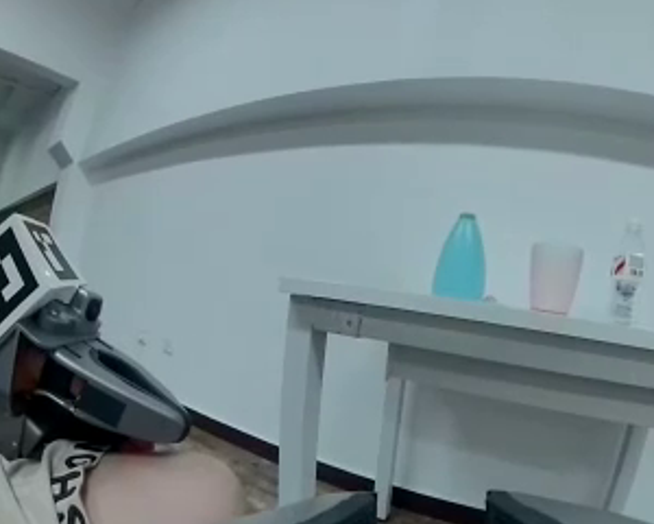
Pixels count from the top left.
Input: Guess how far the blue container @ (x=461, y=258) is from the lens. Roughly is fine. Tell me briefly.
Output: About 0.46m.
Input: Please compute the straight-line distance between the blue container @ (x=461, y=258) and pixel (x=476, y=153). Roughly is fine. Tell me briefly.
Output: ~0.76m
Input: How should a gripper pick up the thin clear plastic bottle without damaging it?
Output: Grip it gently around the middle so the thin plastic doesn't crumple, and keep it upright.
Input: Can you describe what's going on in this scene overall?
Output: A pale table with a few vessels on it stands near a plain white wall, seen at a wide, curved angle. On the left is a dark gripper-like device with a black-and-white marker block on it, close to what looks like part of a person. Dark gripper tips poke in at the bottom edge.
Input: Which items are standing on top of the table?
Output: A turquoise vase, a pink cup and a plastic bottle
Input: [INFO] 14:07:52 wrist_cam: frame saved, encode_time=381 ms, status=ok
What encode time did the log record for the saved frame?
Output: 381 ms
